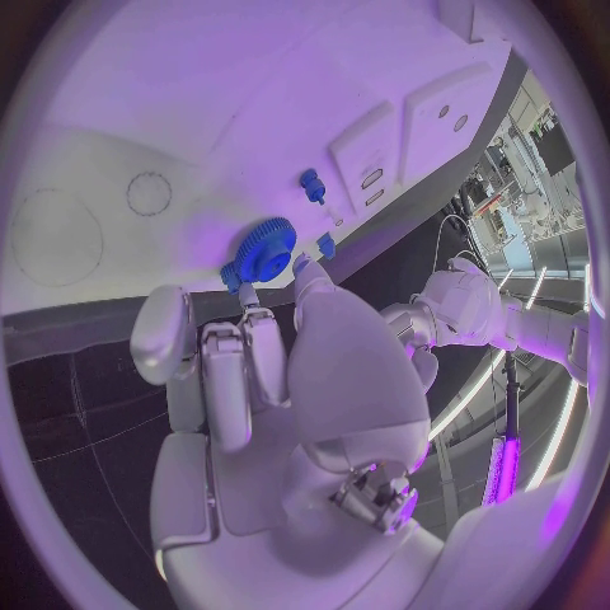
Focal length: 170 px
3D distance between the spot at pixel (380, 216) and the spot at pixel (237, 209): 24.1 cm
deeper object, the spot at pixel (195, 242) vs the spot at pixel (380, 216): The spot at pixel (380, 216)
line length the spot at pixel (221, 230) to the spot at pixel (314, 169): 7.6 cm
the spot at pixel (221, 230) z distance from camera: 11.5 cm
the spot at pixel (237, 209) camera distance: 10.6 cm
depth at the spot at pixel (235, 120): 5.5 cm
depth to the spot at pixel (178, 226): 8.7 cm
